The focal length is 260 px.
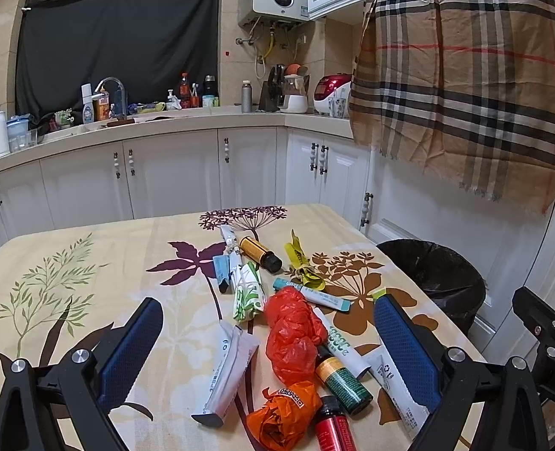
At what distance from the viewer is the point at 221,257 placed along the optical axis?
0.353m

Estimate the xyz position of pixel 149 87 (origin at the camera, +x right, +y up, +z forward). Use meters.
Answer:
(-0.802, 0.875, 1.338)

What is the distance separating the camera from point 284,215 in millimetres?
494

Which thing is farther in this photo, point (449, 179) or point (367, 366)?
point (449, 179)

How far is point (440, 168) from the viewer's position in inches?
19.64

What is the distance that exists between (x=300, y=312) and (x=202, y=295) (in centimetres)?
12.8

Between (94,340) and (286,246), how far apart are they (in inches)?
10.20

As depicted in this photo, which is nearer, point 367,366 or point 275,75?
point 367,366

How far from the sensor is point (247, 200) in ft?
4.319

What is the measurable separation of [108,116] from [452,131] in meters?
1.710

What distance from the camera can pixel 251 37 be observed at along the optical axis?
1.385 m

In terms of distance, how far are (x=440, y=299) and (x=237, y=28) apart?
181.0 centimetres

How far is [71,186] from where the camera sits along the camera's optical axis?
2.914 feet

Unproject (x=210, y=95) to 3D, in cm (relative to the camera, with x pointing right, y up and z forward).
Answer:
(-43.6, 85.7, 152.5)

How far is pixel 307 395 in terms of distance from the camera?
0.489ft

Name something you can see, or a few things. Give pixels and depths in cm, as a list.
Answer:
- plaid cloth (464,78): 37.5 cm
- floral tablecloth (102,265): 32.1 cm
- cluttered kitchen counter (144,123): 92.9 cm
- red plastic bag (292,331): 19.3 cm
- yellow wrapper (300,265): 32.5 cm
- red bottle (338,442): 12.4 cm

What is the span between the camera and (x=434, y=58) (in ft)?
1.371

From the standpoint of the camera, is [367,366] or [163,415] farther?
[367,366]
